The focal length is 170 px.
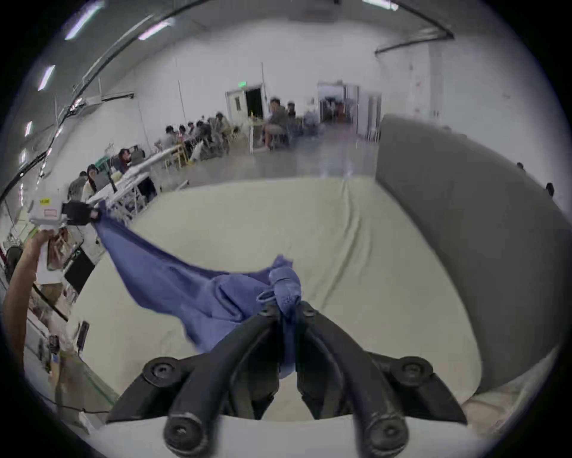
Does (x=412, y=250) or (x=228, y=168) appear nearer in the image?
(x=412, y=250)

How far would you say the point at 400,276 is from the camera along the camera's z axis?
1.762 ft

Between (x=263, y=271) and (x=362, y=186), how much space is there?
93.8 centimetres

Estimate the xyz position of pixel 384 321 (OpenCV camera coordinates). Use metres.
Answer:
(0.310, 0.289, 0.424)

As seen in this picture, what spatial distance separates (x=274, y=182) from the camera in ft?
4.09

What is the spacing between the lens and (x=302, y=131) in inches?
207.48

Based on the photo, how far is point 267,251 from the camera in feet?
2.31

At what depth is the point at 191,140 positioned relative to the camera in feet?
12.86

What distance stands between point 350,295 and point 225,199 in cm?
97.0

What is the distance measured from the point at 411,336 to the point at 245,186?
4.235 ft

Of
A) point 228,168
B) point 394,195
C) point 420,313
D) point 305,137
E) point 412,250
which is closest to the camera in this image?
point 420,313

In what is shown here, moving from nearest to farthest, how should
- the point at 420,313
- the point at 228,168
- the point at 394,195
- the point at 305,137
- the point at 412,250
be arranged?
the point at 420,313
the point at 412,250
the point at 394,195
the point at 228,168
the point at 305,137

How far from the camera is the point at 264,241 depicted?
2.460ft

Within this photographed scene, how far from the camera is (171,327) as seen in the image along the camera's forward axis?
1.430 ft

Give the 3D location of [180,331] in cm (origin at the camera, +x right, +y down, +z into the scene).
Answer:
(-35.7, 34.2, 42.9)

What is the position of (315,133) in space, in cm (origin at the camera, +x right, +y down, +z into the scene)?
(103.1, -330.0, 518.2)

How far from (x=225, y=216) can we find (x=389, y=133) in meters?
1.16

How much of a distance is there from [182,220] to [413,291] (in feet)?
4.08

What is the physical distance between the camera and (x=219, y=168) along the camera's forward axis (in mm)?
3448

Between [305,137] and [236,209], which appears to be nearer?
[236,209]

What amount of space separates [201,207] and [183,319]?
0.79 metres

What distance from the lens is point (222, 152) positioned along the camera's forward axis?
4250 millimetres

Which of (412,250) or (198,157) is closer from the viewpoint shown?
(412,250)
